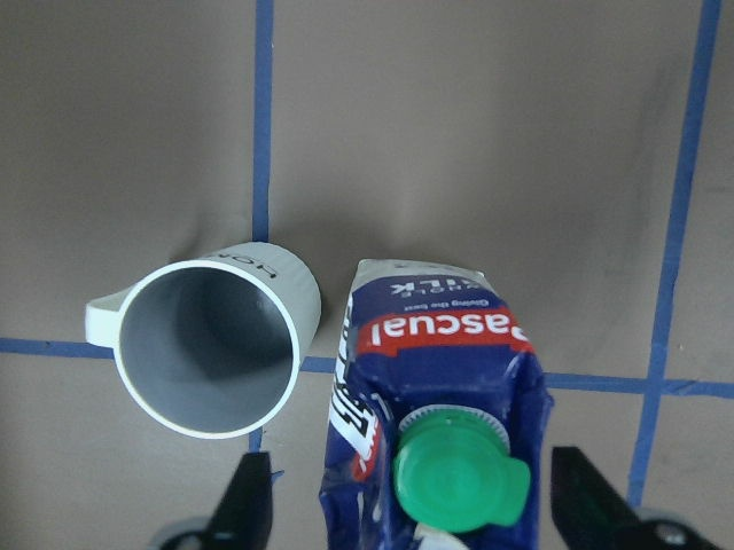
How far away does the surface at <241, 390> sit from the point where this was shot?
Answer:
293 millimetres.
How far away does the surface at <586, 120> sit from the point where this was shot?
Answer:
297 millimetres.
How far away does the surface at <647, 159> sit from the point where this was shot?
Answer:
299 millimetres.
How far away does the surface at <180, 521> sit from the point where this was shot?
Answer:
362 millimetres.
How far away does the surface at <265, 130> sit from the point where this was shot?
Answer:
309 millimetres.
